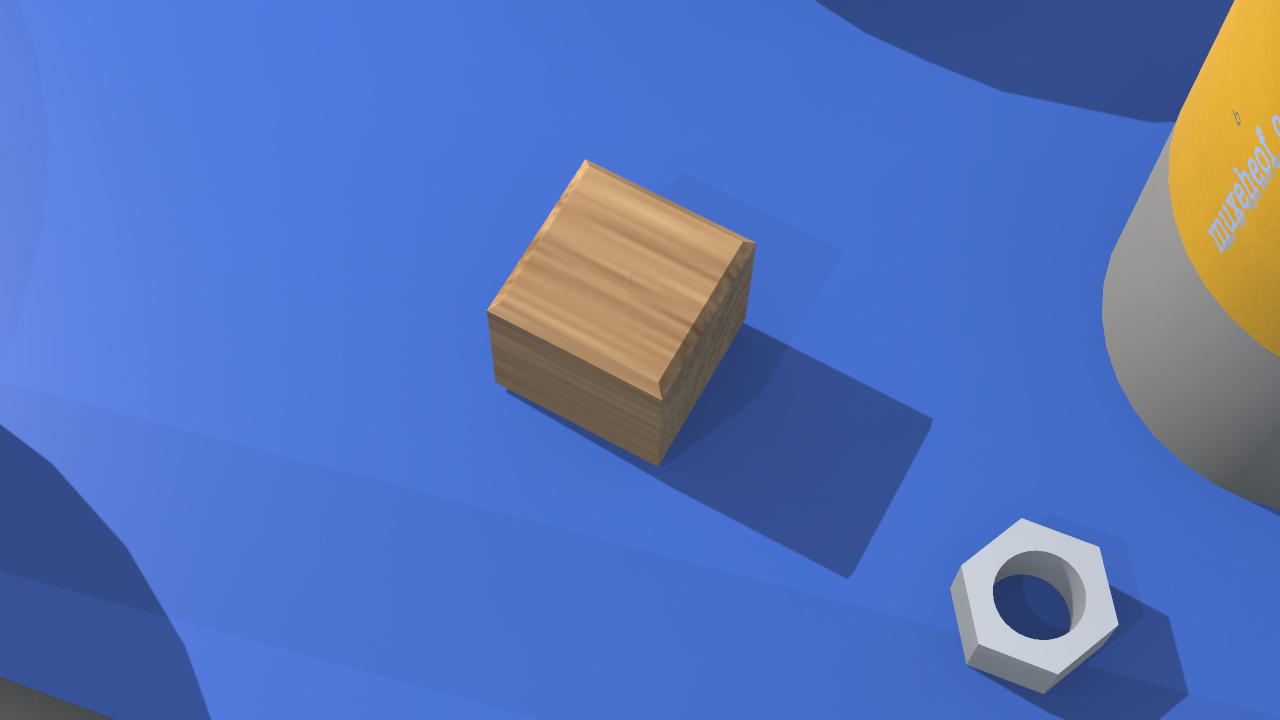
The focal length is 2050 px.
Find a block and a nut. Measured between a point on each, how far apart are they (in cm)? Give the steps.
Block: pixel (620, 311), depth ≈ 27.5 cm
Nut: pixel (1048, 564), depth ≈ 28.3 cm
Offset across the image ≈ 6.8 cm
Depth offset = 28.3 − 27.5 = 0.8 cm
Distance = √(offset across the image² + depth offset²) = √(6.8² + 0.8²) = 6.8 cm
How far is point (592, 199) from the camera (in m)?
0.282
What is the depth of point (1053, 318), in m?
0.305
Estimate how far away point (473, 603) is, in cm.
28.5
